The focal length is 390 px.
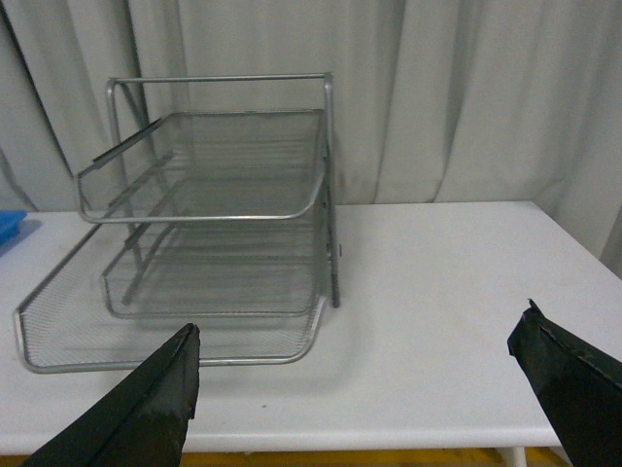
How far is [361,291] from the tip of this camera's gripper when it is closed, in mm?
431

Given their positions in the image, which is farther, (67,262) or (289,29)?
(289,29)

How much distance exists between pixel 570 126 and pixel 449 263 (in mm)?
320

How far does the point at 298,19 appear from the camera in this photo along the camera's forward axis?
56.7 centimetres

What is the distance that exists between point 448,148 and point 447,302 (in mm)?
301

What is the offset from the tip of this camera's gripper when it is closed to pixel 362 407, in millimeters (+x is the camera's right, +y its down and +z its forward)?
(42, 141, 273)

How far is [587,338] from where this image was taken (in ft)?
1.46

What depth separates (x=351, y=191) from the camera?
0.72 meters

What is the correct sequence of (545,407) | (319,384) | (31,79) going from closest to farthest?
(545,407) → (319,384) → (31,79)

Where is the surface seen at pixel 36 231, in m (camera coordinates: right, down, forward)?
(-0.492, -0.013, 0.685)

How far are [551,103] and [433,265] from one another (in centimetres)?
32.2

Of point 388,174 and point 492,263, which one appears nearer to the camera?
point 492,263

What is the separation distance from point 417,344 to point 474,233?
290mm

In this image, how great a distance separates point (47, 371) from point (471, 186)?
682mm

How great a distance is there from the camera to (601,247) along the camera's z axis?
63.6cm

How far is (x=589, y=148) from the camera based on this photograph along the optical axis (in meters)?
0.62

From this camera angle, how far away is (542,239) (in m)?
0.63

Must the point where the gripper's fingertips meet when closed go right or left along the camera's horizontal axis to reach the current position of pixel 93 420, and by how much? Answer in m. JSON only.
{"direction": "left", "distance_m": 0.046}

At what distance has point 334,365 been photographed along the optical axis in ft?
1.37

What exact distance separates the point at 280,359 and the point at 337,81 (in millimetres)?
467

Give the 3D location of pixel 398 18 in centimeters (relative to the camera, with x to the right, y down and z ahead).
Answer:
(12.9, -32.3, 56.6)

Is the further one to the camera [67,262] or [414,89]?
[414,89]

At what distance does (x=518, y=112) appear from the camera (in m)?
0.63

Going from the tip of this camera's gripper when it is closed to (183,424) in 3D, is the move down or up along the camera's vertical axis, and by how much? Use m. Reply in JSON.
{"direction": "down", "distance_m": 0.020}

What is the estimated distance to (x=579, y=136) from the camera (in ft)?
2.09

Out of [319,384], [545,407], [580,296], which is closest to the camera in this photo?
[545,407]

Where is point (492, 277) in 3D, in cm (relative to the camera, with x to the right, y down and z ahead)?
(25.7, 5.6, 54.7)
